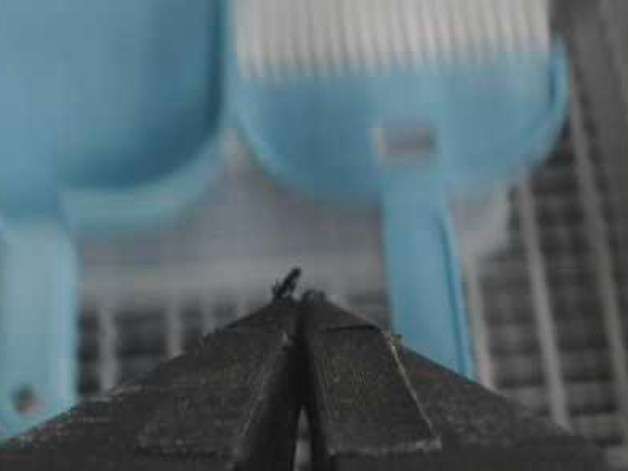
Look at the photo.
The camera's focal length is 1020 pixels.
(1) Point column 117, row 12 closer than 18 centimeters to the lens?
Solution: no
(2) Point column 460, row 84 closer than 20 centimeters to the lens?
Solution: no
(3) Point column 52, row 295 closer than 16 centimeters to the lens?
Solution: no
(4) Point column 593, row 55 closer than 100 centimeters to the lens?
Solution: yes
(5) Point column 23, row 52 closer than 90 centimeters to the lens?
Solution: yes
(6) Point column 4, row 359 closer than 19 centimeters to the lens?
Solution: no
